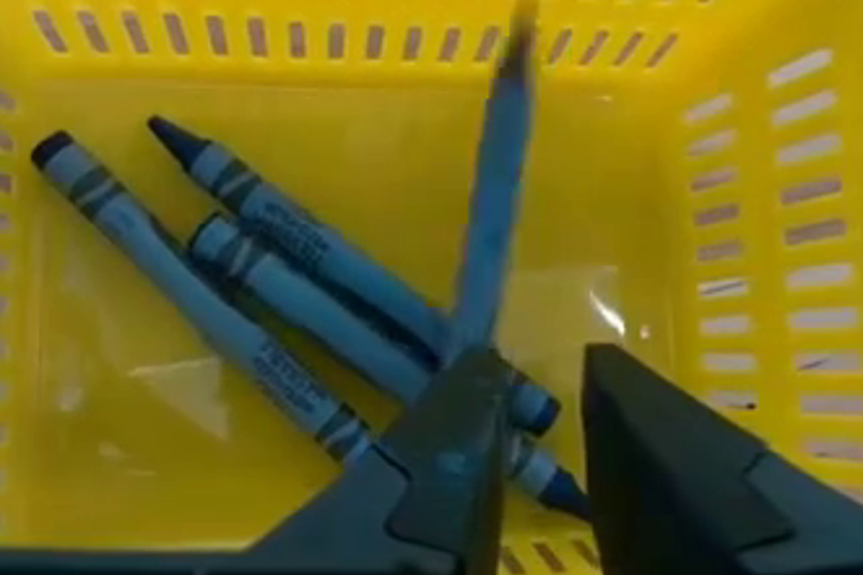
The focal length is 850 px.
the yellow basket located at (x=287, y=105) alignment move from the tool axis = Left: 4.7 centimetres, up: 2.4 centimetres.
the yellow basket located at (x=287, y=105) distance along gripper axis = 6.6 centimetres.
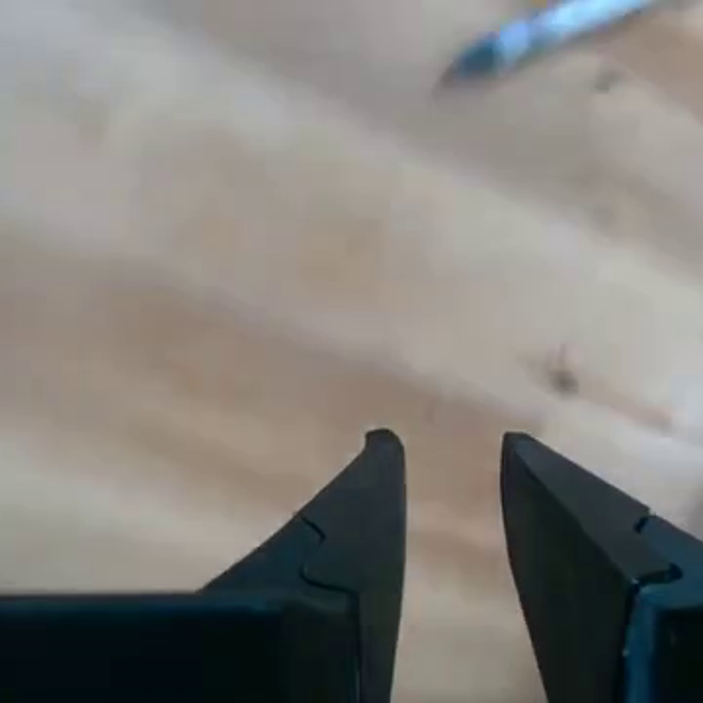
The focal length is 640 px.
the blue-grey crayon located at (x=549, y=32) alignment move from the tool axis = Right: 2.8 centimetres, up: 7.6 centimetres.
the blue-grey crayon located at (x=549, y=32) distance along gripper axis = 9.0 centimetres.
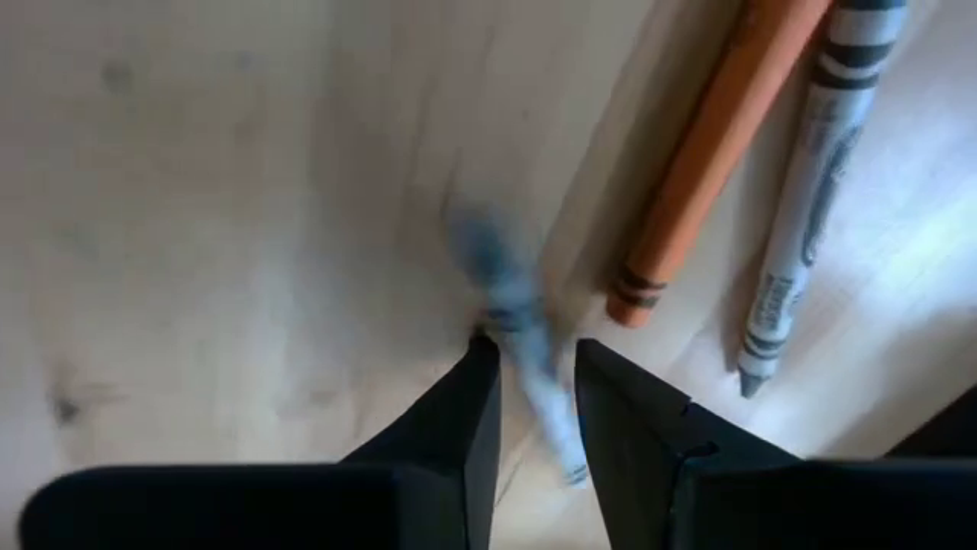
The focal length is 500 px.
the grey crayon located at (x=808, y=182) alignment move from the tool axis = Right: 4.4 centimetres, up: 4.0 centimetres.
